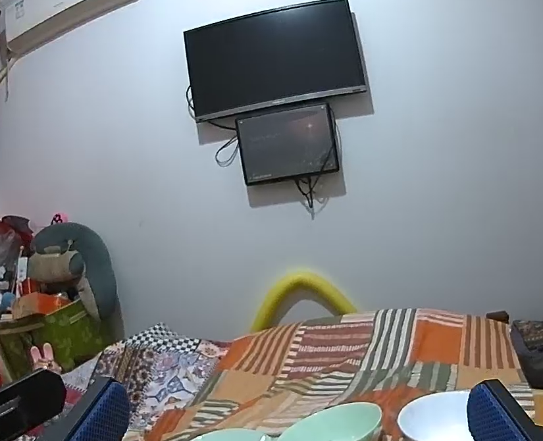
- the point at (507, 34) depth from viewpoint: 1.46 meters.
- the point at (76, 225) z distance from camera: 1.82 meters.
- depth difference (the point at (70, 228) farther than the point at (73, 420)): 1.72 meters.
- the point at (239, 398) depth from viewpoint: 0.79 meters.
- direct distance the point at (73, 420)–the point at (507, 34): 1.98 meters.
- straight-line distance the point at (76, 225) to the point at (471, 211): 1.81 meters.
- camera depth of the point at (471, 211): 1.59 meters.
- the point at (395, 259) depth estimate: 1.66 meters.
